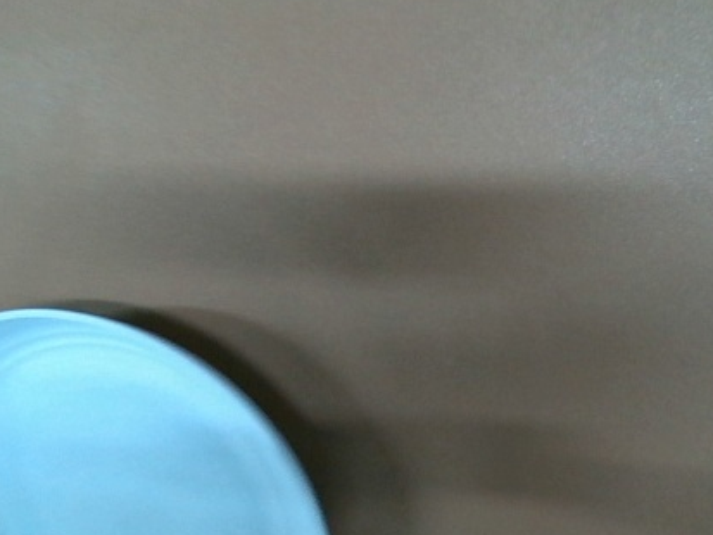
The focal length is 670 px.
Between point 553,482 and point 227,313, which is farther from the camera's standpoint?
point 227,313

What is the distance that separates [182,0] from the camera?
24.4 cm

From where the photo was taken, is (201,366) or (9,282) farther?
(9,282)

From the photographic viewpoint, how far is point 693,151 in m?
0.20

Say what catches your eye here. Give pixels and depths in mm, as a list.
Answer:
- blue plate [106, 497]: 282 mm

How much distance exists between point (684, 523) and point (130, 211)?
232 mm

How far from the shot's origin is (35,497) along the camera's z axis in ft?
0.96

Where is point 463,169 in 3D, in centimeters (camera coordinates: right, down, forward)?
(3.6, -3.2, 22.3)

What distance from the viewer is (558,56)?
210mm

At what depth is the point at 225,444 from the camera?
0.26 metres

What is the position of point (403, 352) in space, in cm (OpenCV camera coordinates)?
(1.7, 3.1, 23.9)

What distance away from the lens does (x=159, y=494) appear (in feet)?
0.90

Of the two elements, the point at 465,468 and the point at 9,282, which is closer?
the point at 465,468

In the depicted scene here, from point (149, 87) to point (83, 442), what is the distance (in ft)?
0.48

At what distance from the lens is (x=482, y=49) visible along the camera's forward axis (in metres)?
0.22

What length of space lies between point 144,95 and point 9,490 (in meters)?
0.18

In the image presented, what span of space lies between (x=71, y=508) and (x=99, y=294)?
0.10 m

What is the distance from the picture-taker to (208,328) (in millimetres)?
261
